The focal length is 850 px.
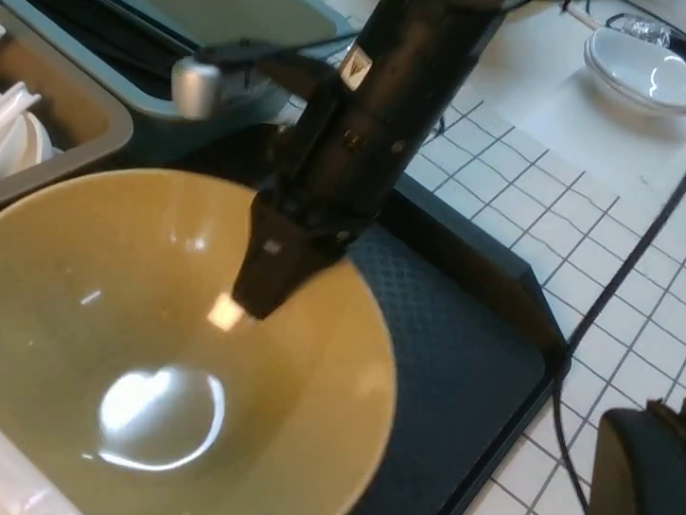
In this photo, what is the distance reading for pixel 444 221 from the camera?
2.076ft

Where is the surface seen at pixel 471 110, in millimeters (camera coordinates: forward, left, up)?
(815, -123, 141)

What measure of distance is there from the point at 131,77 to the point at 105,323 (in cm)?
26.3

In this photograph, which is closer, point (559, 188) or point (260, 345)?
point (260, 345)

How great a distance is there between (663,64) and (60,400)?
753mm

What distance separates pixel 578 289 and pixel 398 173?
0.297m

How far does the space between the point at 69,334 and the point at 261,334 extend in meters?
0.105

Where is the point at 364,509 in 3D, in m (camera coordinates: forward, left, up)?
(0.477, -0.012, -0.141)

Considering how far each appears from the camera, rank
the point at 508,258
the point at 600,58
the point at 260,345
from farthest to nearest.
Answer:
the point at 600,58 > the point at 508,258 > the point at 260,345

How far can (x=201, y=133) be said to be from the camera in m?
0.602

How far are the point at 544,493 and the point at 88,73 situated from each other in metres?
0.384

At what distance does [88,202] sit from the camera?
1.537 feet

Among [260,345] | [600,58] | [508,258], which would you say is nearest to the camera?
[260,345]

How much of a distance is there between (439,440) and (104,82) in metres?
0.302

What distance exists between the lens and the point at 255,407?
47.7 cm

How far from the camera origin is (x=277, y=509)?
0.401 metres

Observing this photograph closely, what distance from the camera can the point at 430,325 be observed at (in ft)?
1.942

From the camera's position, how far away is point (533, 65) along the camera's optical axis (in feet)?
3.010

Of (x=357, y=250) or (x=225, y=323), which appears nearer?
(x=225, y=323)

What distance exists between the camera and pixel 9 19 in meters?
0.544

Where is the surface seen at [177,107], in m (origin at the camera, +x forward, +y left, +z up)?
(0.413, 0.080, 0.072)

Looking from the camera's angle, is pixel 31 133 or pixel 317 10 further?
pixel 317 10

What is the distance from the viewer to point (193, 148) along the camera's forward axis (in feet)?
2.030
